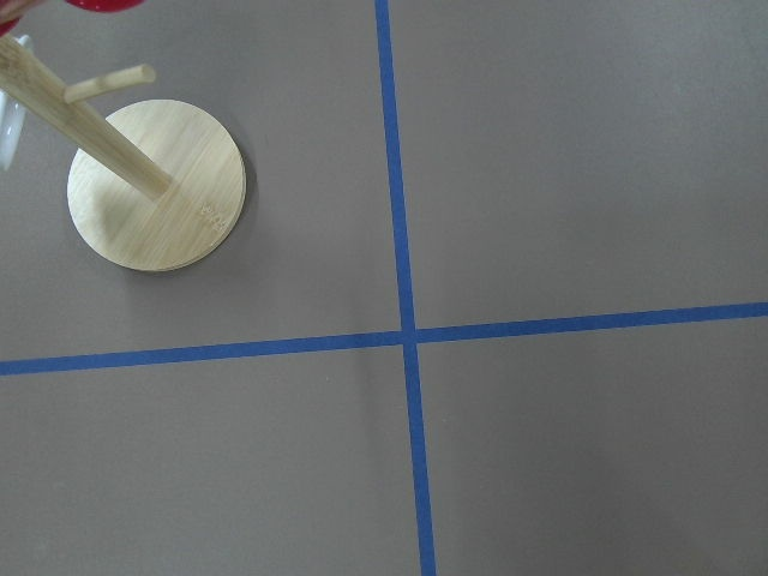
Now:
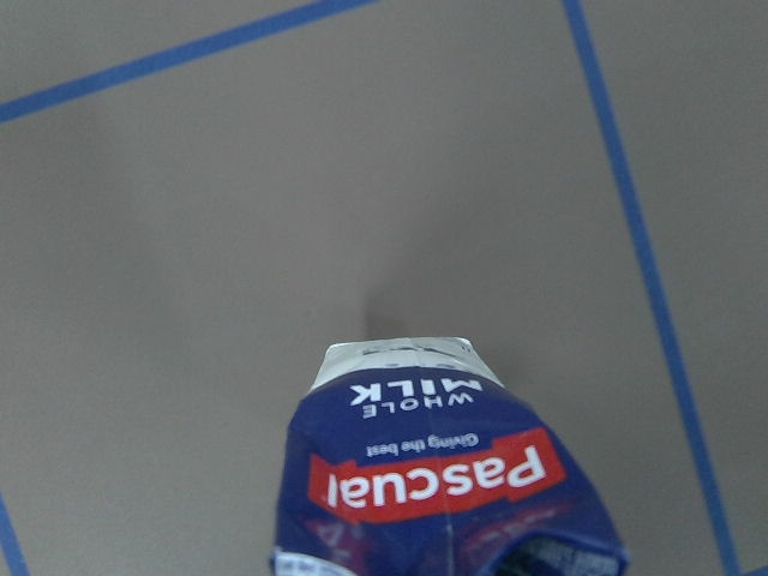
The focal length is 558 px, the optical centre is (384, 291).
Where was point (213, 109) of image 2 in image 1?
[683, 362]
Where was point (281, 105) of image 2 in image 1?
[738, 371]
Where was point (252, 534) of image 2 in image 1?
out of view
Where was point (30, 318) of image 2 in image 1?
[500, 496]
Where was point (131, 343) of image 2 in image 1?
[578, 538]
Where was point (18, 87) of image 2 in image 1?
[534, 309]
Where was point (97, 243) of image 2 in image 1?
[569, 447]
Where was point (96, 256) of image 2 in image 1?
[566, 457]
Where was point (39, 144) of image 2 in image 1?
[540, 357]
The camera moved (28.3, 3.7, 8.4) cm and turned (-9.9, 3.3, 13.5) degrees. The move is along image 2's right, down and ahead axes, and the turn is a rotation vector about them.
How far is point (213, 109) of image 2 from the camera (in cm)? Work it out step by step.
Match in image 1: (683, 362)
Lens distortion: small
With the camera's turn undone = (683, 362) rotated by (9.9, -3.3, -13.5) degrees = (641, 199)
Disparity in x = 641 - 213 = 428 px
Pixels from centre = 641 - 384 = 257 px
Depth = (focal length * move right - pixels from centre * move ahead) / disparity = (558 * 28.3 - 257 * 8.4) / 428 = (15791.4 - 2158.8) / 428 = 13632.6 / 428 = 31.9 cm
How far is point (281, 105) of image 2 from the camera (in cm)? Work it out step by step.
Match in image 1: (738, 371)
Lens distortion: small
With the camera's turn undone = (738, 371) rotated by (9.9, -3.3, -13.5) degrees = (693, 196)
Disparity in x = 693 - 281 = 412 px
Pixels from centre = 693 - 384 = 309 px
Depth = (focal length * move right - pixels from centre * move ahead) / disparity = (558 * 28.3 - 309 * 8.4) / 412 = (15791.4 - 2595.6) / 412 = 13195.8 / 412 = 32.0 cm
